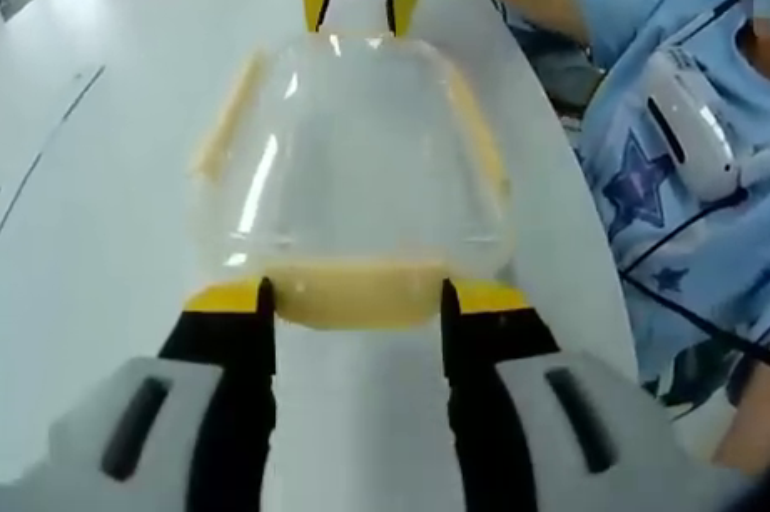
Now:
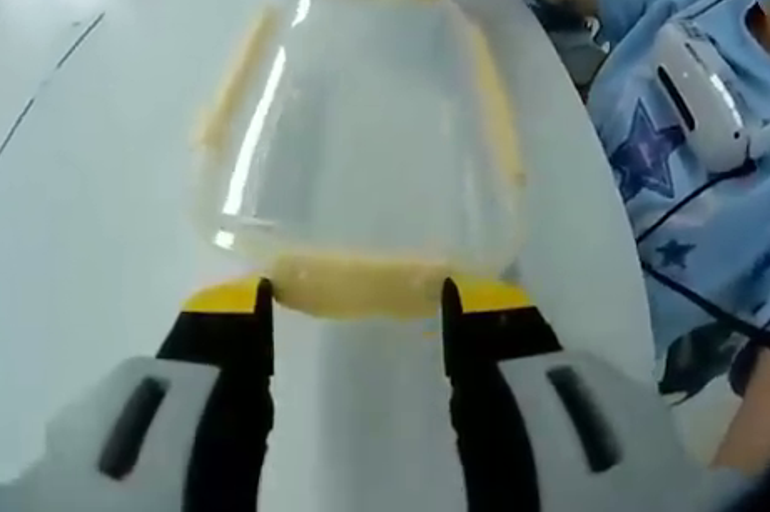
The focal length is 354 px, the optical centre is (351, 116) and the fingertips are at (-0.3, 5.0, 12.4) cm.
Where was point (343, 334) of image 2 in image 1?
[346, 347]
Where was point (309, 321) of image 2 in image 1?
[311, 334]
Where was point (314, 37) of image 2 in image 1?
[301, 79]
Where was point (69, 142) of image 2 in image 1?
[78, 192]
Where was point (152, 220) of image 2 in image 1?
[155, 258]
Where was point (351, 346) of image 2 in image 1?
[355, 359]
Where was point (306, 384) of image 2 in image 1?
[311, 395]
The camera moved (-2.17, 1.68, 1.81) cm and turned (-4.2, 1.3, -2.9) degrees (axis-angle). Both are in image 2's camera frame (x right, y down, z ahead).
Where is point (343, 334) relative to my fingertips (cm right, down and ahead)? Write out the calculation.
Match in image 1: (346, 347)
Lens distortion: too large to triangulate
Depth ~ 16.0 cm
Right of the camera ~ -0.4 cm
Down from the camera ~ 11.5 cm
Offset = (right, down, depth) - fingertips = (-0.4, 11.5, 16.0) - (-0.3, 5.0, 12.4) = (-0.1, 6.5, 3.6) cm
Is that point where the fingertips would close? no
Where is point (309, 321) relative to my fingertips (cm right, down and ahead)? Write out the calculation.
Match in image 1: (311, 334)
Lens distortion: too large to triangulate
Depth ~ 16.4 cm
Right of the camera ~ -2.2 cm
Down from the camera ~ 10.9 cm
Offset = (right, down, depth) - fingertips = (-2.2, 10.9, 16.4) - (-0.3, 5.0, 12.4) = (-1.9, 5.9, 4.0) cm
Is that point where the fingertips would close? no
